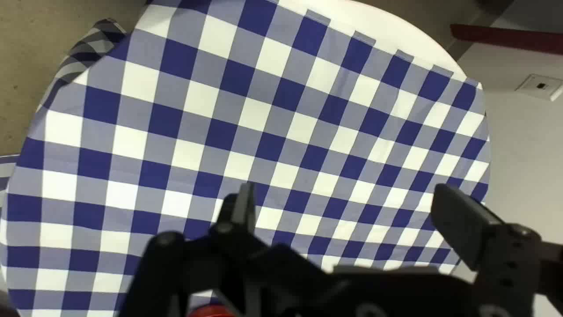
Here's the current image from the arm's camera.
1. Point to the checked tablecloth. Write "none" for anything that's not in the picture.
column 342, row 175
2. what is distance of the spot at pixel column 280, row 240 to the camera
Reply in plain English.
From where the picture was taken, the spot at pixel column 280, row 240 is about 0.609m away.
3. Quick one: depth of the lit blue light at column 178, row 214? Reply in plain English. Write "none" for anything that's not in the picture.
none
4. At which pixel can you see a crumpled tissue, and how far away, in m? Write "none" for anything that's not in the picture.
none
